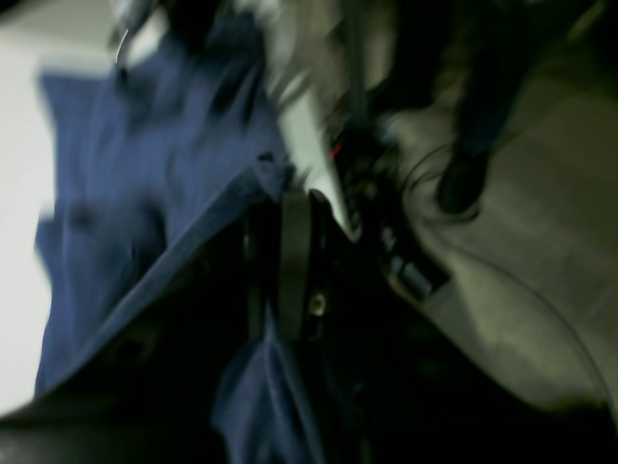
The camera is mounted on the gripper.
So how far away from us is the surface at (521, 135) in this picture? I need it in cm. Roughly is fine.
103 centimeters
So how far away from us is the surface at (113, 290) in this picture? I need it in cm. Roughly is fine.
23 centimeters
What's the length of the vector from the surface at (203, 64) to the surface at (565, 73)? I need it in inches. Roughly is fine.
47 inches
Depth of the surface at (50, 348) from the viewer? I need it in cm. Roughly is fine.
22 centimeters
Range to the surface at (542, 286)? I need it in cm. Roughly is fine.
88 centimeters
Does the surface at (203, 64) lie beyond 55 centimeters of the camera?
Nope
